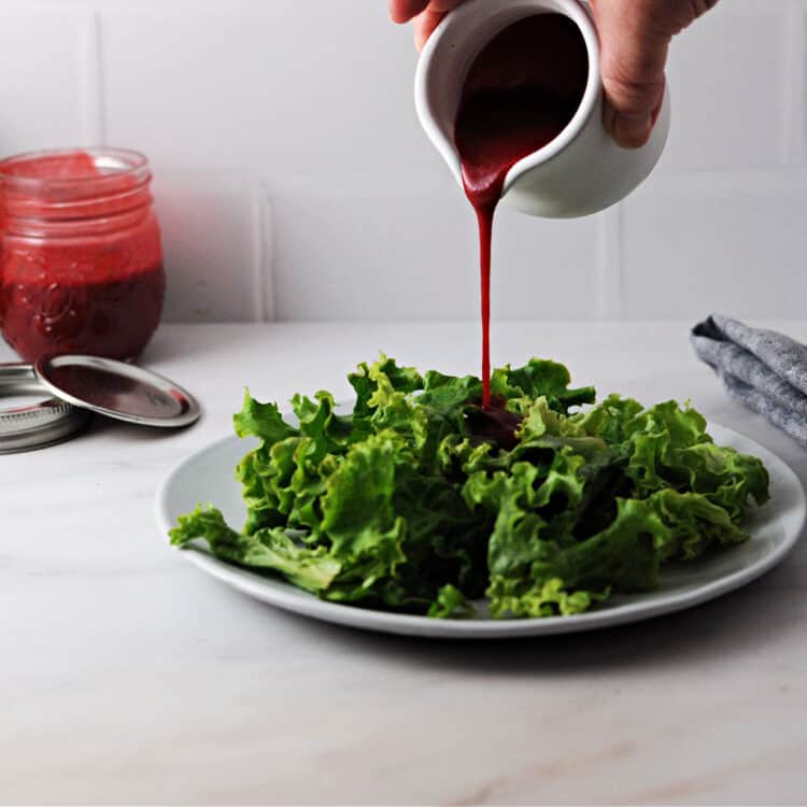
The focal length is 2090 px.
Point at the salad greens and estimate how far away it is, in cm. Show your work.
Pixel: (477, 493)
Edge pixels: (180, 519), (765, 489)
Apparent size = √((765 - 180)² + (519 - 489)²) = 586 px
True size ≈ 23.0 cm
Depth = focal length · true size / apparent size = 2090 · 23.0 / 586 = 82.0 cm
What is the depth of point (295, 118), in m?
1.152
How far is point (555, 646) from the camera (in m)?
0.792
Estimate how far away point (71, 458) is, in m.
0.986
